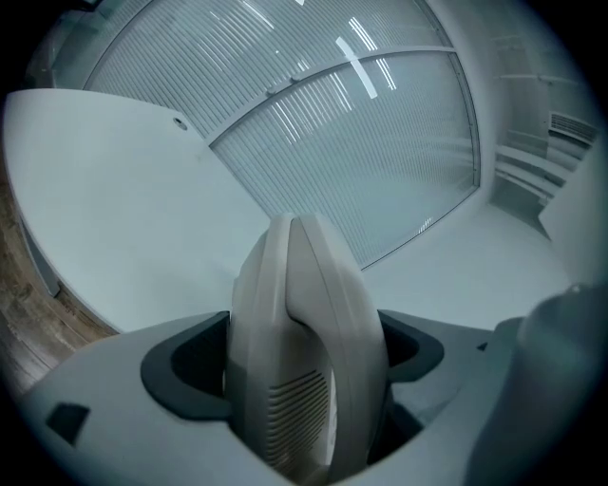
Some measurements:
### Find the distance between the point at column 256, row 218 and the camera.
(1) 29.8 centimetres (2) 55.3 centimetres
(2) 55.3 centimetres

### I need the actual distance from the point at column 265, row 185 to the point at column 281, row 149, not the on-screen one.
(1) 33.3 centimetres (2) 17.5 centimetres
(2) 17.5 centimetres

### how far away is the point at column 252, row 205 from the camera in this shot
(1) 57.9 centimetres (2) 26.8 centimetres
(1) 57.9 centimetres

